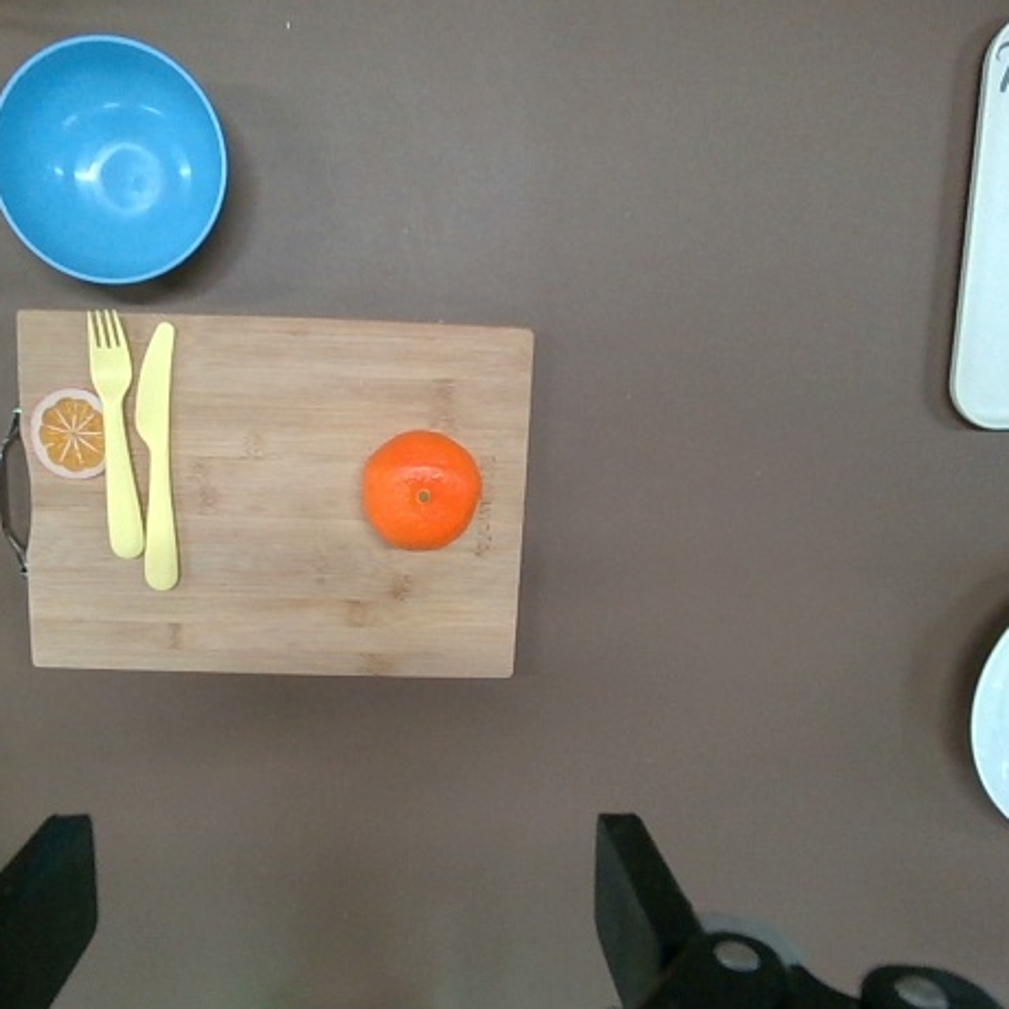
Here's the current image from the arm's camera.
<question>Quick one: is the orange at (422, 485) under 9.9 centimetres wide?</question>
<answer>yes</answer>
